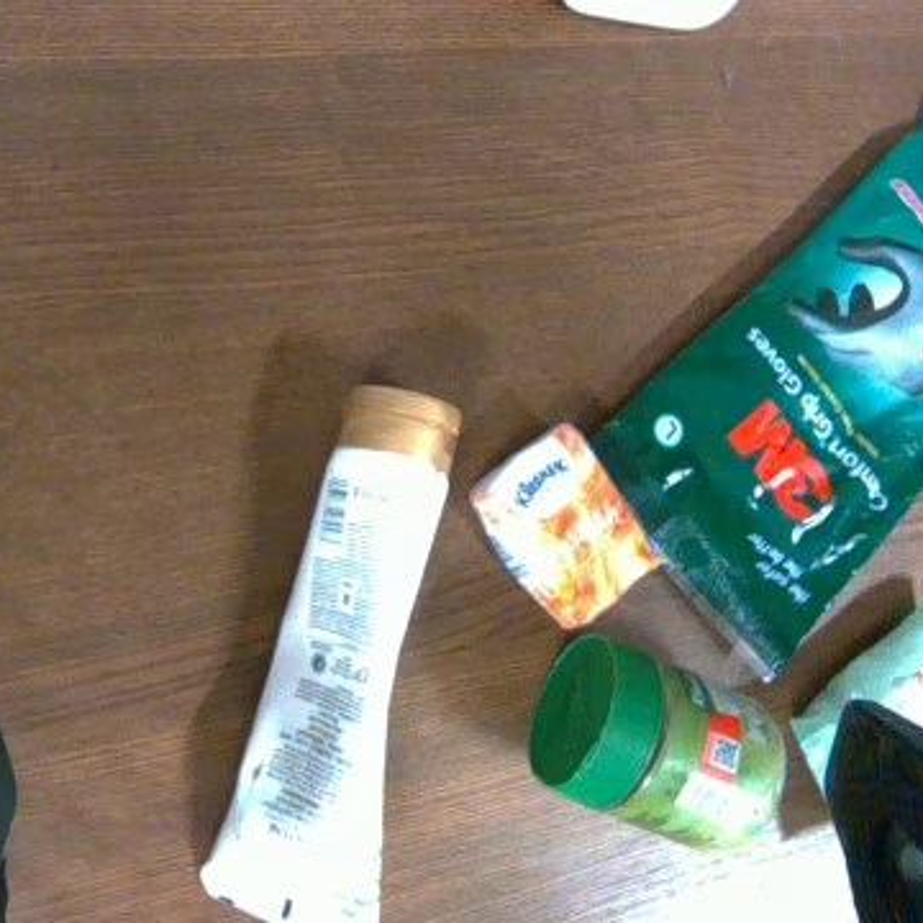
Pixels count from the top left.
Question: Which way in the image should the green ribbed cap seen at 596,726 be dragged so it ends up nearer the tan cap seen at 398,421, right or left? Answer in JSON.
Answer: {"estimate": "left"}

Question: To slide the tan cap seen at 398,421 until it touches the green ribbed cap seen at 596,726, which way, left or right, must the tan cap seen at 398,421 be pushed as seen in the image? Answer in JSON.
Answer: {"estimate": "right"}

